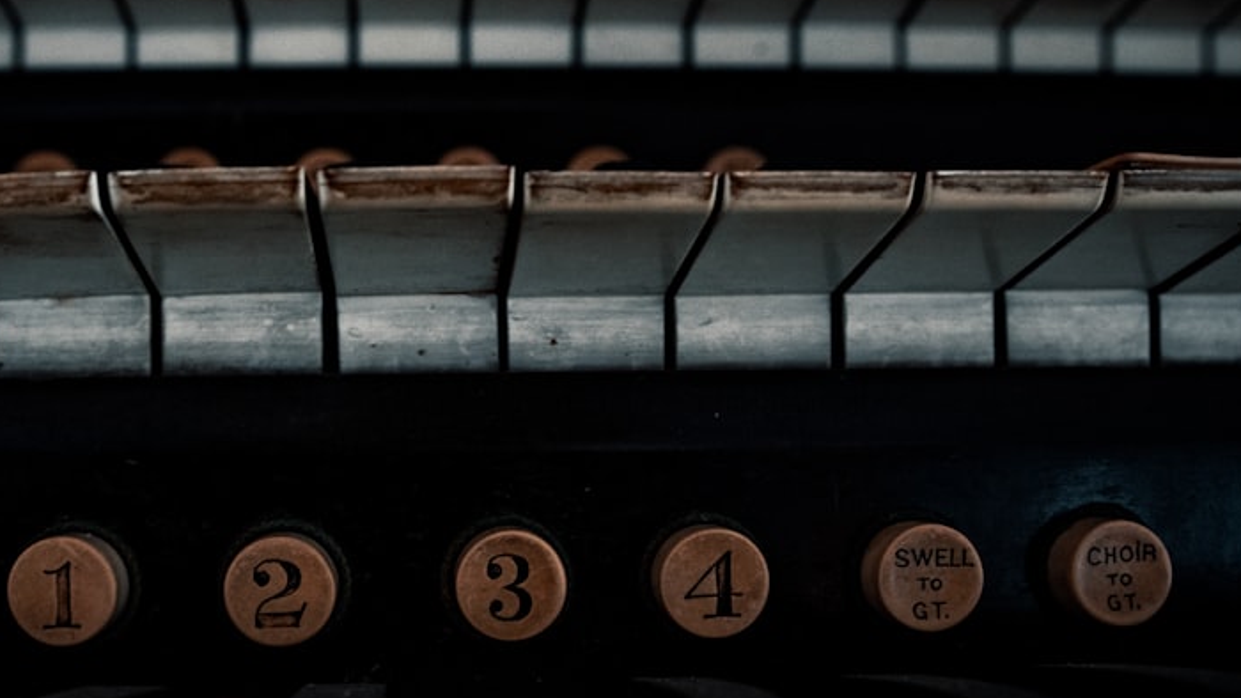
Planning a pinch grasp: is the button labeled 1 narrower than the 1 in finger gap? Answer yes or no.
yes
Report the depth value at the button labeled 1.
around 5.5 in
